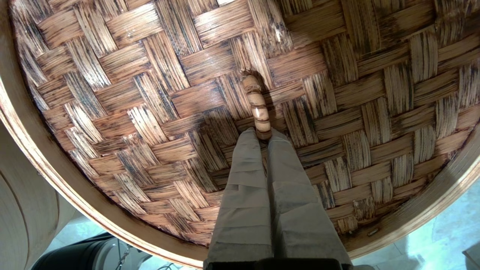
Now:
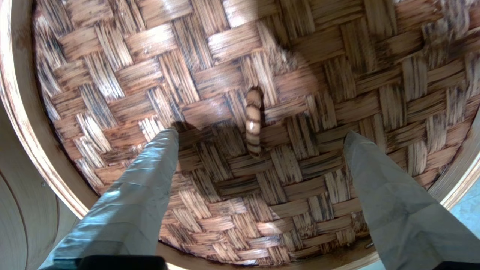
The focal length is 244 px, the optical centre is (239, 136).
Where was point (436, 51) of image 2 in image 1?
[450, 26]
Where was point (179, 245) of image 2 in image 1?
[178, 233]
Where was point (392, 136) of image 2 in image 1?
[397, 121]
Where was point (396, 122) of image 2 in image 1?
[402, 106]
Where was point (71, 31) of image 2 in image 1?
[49, 15]
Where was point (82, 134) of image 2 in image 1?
[72, 124]
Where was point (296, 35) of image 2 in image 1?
[291, 12]
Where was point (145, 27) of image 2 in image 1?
[127, 9]
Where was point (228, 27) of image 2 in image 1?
[216, 6]
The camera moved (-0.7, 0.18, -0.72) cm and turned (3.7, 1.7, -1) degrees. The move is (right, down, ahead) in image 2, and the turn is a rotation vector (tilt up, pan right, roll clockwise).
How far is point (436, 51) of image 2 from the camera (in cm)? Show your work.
Match in image 1: (450, 26)
Lens distortion: small
With the camera's turn undone = (450, 26) rotated by (-3.7, -1.7, 1) degrees = (434, 50)
Parallax in x = 434 - 436 = -2 px, too small to triangulate
Depth by eye: about 12.1 cm
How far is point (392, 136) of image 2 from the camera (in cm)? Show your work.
Match in image 1: (397, 121)
Lens distortion: small
With the camera's turn undone = (397, 121) rotated by (-3.7, -1.7, 1) degrees = (387, 140)
Parallax in x = 387 - 392 = -5 px, too small to triangulate
Depth by eye: about 13.8 cm
